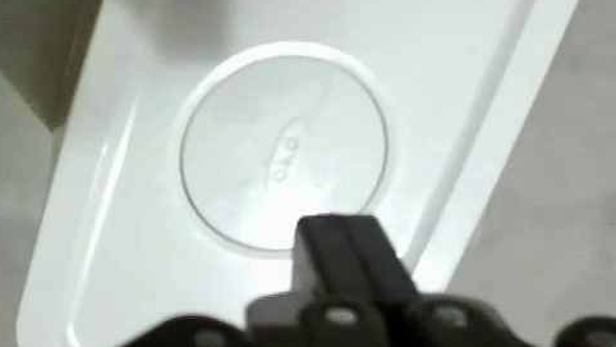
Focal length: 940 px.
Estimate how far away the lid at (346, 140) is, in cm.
22.8
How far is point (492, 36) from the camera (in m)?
0.22
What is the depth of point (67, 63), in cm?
38.0
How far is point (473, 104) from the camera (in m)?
0.22
